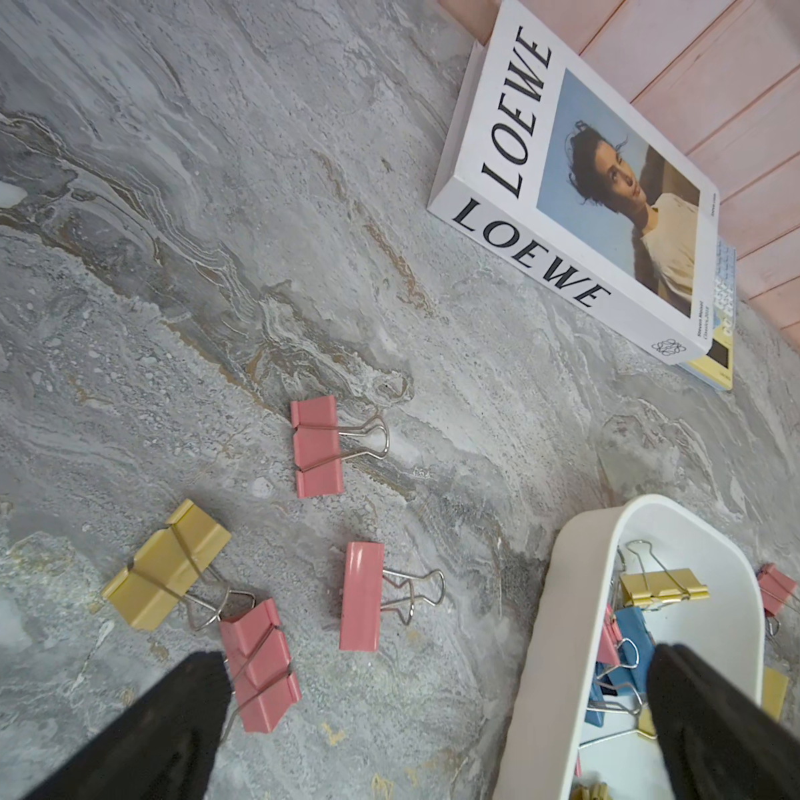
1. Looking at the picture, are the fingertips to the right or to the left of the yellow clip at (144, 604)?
right
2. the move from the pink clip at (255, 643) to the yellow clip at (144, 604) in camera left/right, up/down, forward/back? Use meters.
0.040 to the left, 0.025 up, 0.020 back
